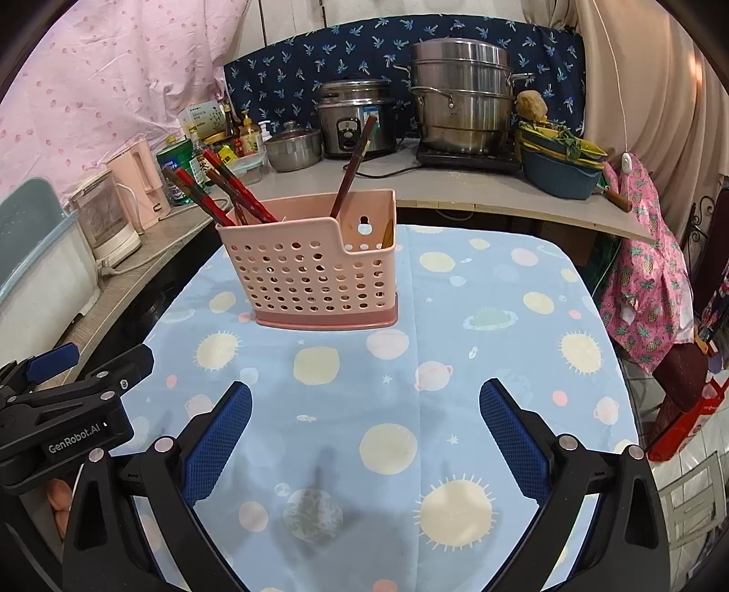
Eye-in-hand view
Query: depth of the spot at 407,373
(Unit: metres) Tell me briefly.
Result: The distance from the camera to the spot at 407,373 is 0.283 m.
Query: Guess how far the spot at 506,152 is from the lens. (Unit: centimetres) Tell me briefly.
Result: The spot at 506,152 sits 63.3 cm from the camera.
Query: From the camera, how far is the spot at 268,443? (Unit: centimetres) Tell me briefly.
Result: In camera coordinates, the spot at 268,443 has a depth of 23.6 cm.
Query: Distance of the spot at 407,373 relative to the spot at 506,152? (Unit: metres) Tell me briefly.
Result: The Euclidean distance from the spot at 506,152 to the spot at 407,373 measures 0.701 m.
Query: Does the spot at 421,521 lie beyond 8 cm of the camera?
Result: yes
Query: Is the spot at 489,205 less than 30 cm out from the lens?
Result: no
